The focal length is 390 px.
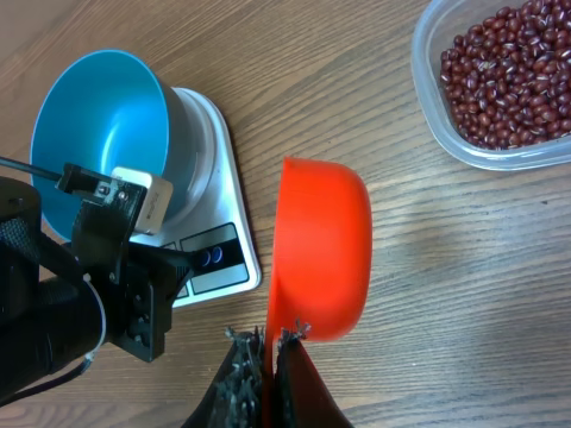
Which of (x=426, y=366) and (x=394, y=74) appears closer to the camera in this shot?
(x=426, y=366)

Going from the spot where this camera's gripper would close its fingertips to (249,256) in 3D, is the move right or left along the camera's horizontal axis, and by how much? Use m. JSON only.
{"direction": "left", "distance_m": 0.030}

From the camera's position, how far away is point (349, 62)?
0.332 metres

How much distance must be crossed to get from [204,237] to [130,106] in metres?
0.155

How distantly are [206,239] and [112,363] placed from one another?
211mm

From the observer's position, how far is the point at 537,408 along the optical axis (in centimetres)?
25.3

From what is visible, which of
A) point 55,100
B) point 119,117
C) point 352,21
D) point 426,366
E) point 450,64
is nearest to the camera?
point 450,64

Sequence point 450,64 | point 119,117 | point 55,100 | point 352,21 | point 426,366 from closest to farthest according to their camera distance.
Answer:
1. point 450,64
2. point 426,366
3. point 352,21
4. point 55,100
5. point 119,117

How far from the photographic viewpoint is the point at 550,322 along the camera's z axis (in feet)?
0.829

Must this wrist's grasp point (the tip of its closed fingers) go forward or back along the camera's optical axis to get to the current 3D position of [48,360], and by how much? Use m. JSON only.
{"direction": "forward", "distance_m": 0.123}

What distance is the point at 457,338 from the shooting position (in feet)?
0.911

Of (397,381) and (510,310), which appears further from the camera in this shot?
(397,381)

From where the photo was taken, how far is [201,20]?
1.362 ft

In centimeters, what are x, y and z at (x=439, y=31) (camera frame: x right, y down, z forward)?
(9.6, -11.4, 24.1)

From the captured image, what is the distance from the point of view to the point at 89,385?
459 millimetres

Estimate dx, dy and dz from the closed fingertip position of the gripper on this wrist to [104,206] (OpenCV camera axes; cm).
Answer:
(-12.3, -4.0, 16.8)

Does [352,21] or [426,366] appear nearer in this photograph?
[426,366]

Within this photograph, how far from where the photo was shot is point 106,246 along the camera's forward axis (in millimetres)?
261

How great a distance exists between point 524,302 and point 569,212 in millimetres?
66

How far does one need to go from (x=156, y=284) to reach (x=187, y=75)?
256 mm

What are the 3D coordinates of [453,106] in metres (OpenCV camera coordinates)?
(0.110, -0.071, 0.254)

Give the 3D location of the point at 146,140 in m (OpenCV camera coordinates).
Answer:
(-0.140, -0.074, 0.386)

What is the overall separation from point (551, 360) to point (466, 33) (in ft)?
0.721

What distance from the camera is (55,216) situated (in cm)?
34.3

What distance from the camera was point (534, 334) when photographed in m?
0.256

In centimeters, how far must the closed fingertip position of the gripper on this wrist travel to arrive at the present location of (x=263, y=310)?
26.6

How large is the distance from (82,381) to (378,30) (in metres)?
0.506
